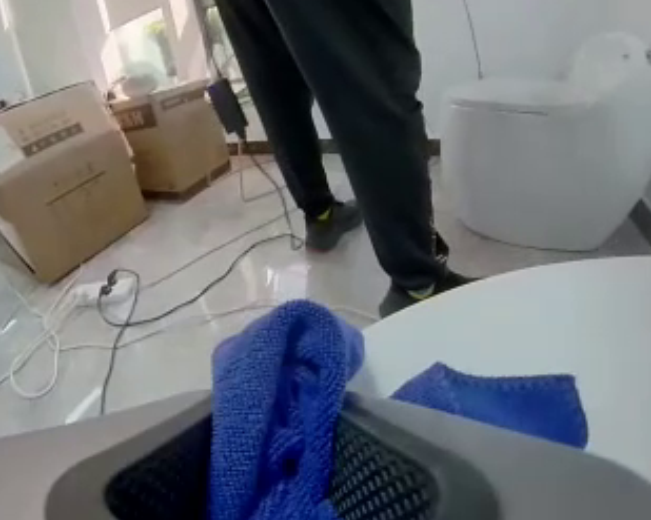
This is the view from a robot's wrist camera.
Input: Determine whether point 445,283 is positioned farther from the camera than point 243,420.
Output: Yes.
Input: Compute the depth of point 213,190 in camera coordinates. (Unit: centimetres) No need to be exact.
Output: The camera sees point 213,190 at a depth of 151 centimetres.
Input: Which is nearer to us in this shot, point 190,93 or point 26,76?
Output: From the camera's viewpoint, the closer of point 190,93 and point 26,76 is point 190,93.
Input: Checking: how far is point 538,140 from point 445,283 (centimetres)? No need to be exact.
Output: The actual distance between point 538,140 and point 445,283 is close to 44 centimetres.
